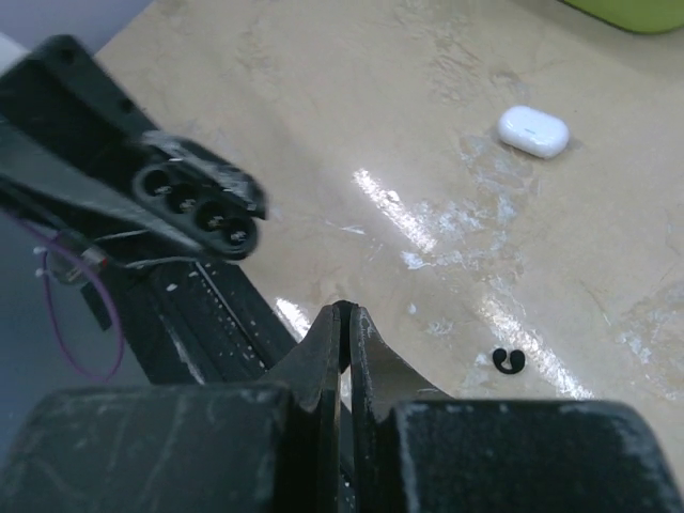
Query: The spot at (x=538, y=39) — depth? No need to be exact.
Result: It's 17in away.
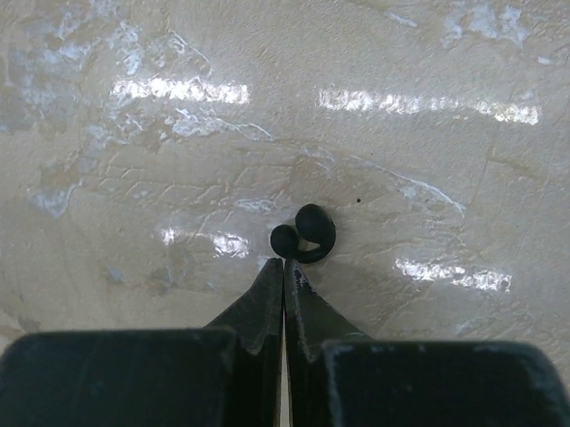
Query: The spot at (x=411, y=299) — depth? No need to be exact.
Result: It's 6in away.
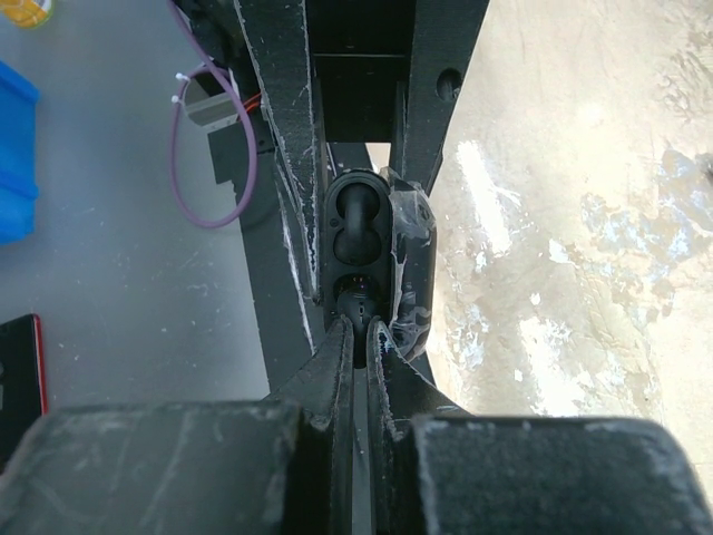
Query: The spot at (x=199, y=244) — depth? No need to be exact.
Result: It's 18in away.
